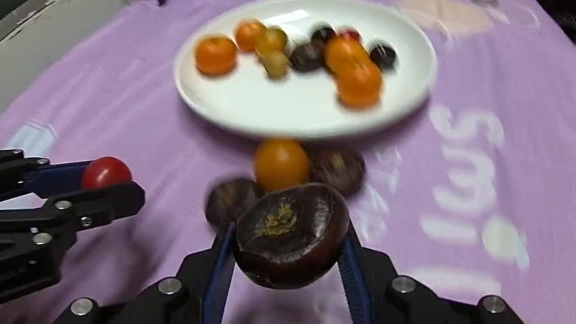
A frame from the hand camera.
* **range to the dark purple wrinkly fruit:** 4 inches
